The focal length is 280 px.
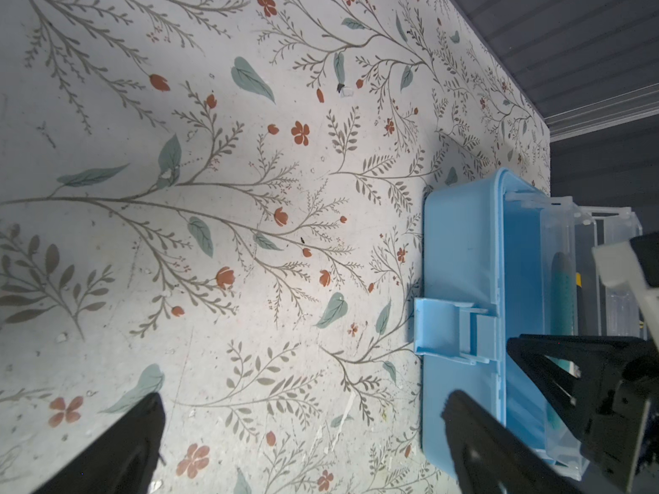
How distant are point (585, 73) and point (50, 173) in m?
0.748

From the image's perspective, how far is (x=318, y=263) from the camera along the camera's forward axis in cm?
21.2

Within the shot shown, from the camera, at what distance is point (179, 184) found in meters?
0.149

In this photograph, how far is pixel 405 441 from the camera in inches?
10.77

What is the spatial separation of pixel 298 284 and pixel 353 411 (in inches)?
4.36

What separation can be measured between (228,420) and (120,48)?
0.641ft

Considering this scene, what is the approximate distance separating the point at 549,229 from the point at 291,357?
0.288 metres

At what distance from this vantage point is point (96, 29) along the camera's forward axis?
4.98 inches

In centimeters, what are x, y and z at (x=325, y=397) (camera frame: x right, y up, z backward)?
(-0.4, -10.4, -21.2)

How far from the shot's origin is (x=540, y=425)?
1.062 feet

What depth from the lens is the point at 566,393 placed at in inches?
9.75

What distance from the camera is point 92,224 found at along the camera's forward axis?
0.405 feet

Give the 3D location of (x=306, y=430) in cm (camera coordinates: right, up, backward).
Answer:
(-1.7, -12.0, -20.0)

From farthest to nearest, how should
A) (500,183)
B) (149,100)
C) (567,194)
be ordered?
(567,194)
(500,183)
(149,100)

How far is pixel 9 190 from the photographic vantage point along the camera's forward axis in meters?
0.106

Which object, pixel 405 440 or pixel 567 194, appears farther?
pixel 567 194

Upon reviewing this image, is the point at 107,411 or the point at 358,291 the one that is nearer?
the point at 107,411

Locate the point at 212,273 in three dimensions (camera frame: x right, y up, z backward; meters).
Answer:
(-0.068, -0.015, -0.160)

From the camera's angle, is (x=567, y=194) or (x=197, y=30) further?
(x=567, y=194)

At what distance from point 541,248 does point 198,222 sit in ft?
1.075

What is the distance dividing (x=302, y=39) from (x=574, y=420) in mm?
330

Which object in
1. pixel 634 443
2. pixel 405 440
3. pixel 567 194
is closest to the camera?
pixel 634 443

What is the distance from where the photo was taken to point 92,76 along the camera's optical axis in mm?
125
